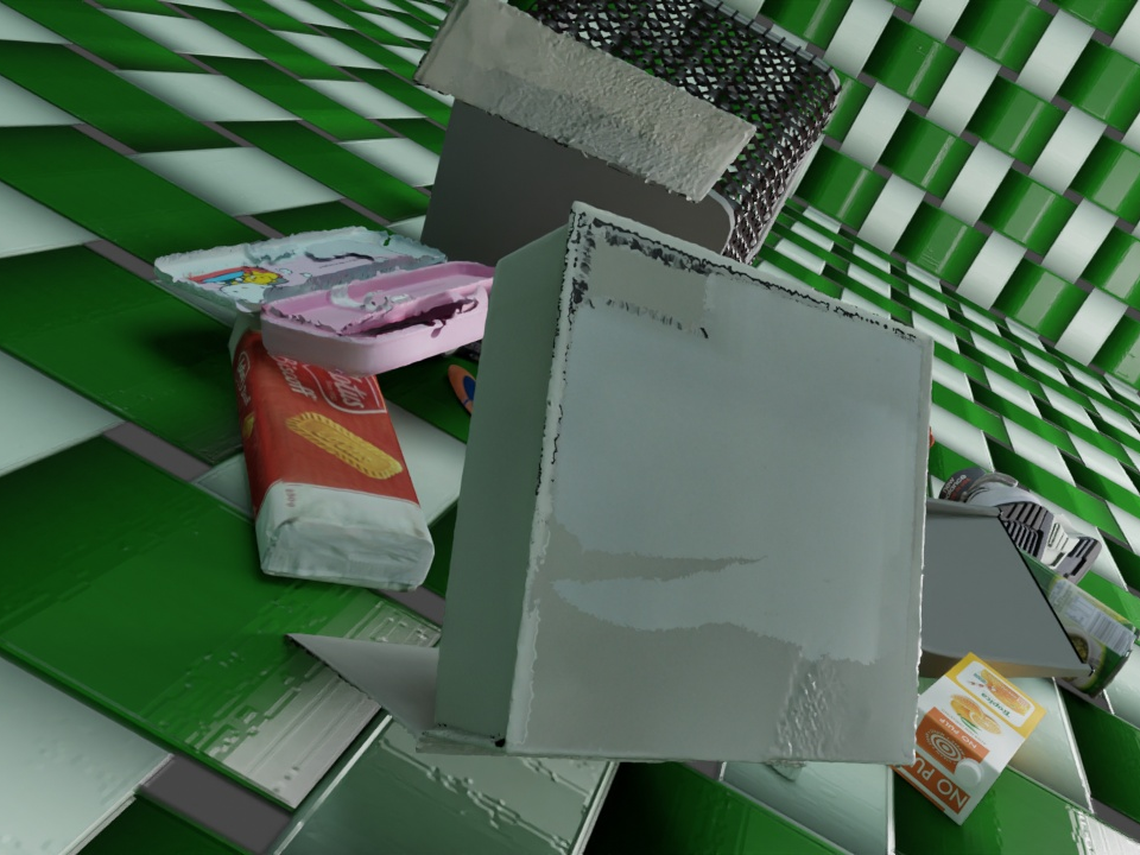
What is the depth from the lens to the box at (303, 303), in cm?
66.9
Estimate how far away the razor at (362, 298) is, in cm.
76.2
